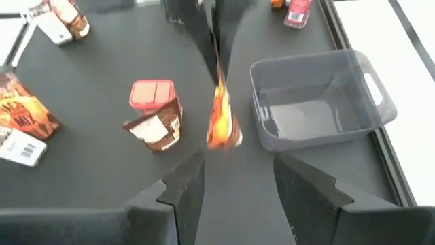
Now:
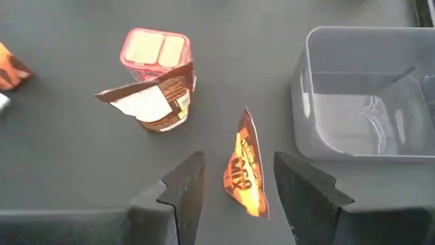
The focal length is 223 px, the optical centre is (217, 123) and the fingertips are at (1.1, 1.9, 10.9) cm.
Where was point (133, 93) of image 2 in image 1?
[142, 121]
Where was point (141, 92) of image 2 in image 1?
[147, 120]
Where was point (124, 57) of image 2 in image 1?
[132, 101]
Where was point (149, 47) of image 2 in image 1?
[148, 91]
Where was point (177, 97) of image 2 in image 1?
[170, 121]
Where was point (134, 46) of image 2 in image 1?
[138, 92]
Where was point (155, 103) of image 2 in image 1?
[156, 127]
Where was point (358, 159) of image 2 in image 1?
[306, 144]
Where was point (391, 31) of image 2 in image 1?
[311, 57]
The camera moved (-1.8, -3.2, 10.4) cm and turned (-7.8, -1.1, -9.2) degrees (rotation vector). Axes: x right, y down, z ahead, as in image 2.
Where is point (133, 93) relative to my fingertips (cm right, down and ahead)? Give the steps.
Match in image 1: (142, 121)
Lens distortion: small
With the camera's turn undone = (142, 121) rotated by (7.8, 1.1, 9.2) degrees = (149, 79)
Parallax in x = 149 - 133 = 16 px
Pixels from centre = 149 - 217 = -68 px
Depth = (focal length * move right - pixels from centre * move ahead) / parallax = (223 * (-1.8) - (-68) * 10.4) / 16 = (-401.4 - (-707.2)) / 16 = 305.8 / 16 = 19.1 cm
Right of the camera = (x - centre x) * depth / focal length = (133 - 217) * 19.1 / 223 = -7.2 cm
Down from the camera = (y - centre y) * depth / focal length = (93 - 123) * 19.1 / 223 = -2.6 cm
From the fingertips = (right, down, depth) - fingertips = (-7.2, -2.6, 19.1) - (1.1, 1.9, 10.9) = (-8.3, -4.5, 8.2) cm
If I closed now, would that point be between the fingertips? no
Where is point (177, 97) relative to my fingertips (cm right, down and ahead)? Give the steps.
Match in image 1: (170, 121)
Lens distortion: small, but the parallax is too slight for a reliable depth
Depth ≈ 23.2 cm
Right of the camera = (x - centre x) * depth / focal length = (177 - 217) * 23.2 / 223 = -4.2 cm
Down from the camera = (y - centre y) * depth / focal length = (97 - 123) * 23.2 / 223 = -2.7 cm
From the fingertips = (right, down, depth) - fingertips = (-4.2, -2.7, 23.2) - (1.1, 1.9, 10.9) = (-5.3, -4.6, 12.3) cm
If I closed now, would that point be between the fingertips? no
